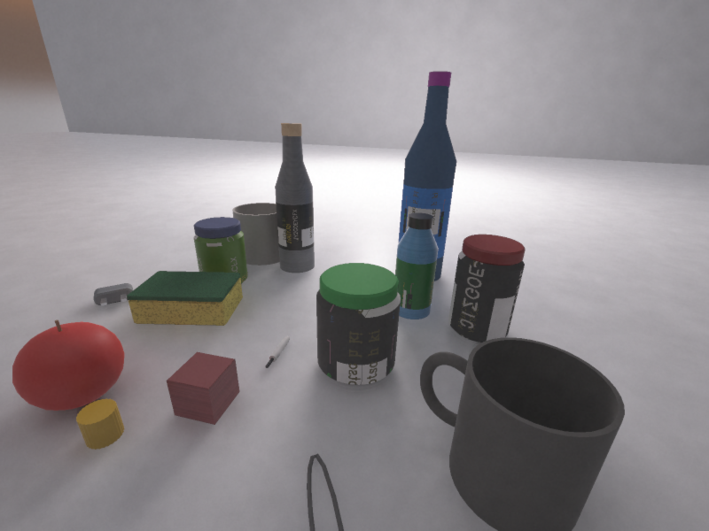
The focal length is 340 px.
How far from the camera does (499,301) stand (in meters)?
0.38

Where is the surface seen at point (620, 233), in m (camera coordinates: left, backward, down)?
(-0.649, -0.837, -0.079)

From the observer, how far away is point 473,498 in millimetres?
228

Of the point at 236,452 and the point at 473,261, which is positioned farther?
the point at 473,261

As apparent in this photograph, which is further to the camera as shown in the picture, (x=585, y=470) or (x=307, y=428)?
(x=307, y=428)

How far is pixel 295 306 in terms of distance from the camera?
47.3 centimetres

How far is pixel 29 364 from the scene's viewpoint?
26.7 centimetres

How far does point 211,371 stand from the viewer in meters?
0.29

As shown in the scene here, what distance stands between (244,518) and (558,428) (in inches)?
9.12

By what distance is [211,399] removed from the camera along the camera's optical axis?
0.916 feet

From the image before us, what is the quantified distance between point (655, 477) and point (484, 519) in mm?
144

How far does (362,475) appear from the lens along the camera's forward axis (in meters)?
0.25

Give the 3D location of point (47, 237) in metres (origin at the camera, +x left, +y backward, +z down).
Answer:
(0.627, -0.702, -0.057)

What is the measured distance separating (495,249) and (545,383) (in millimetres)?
154

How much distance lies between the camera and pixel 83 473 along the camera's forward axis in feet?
0.81

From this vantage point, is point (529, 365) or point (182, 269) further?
point (182, 269)

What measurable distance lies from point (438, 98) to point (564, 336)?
1.149 ft

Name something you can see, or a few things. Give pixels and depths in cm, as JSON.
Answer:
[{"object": "sponge", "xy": [186, 298], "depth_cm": 40.9}, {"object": "cap", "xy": [100, 423], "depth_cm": 25.9}, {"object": "mug", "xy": [259, 232], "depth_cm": 57.7}, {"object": "plug", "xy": [277, 350], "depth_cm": 37.1}]
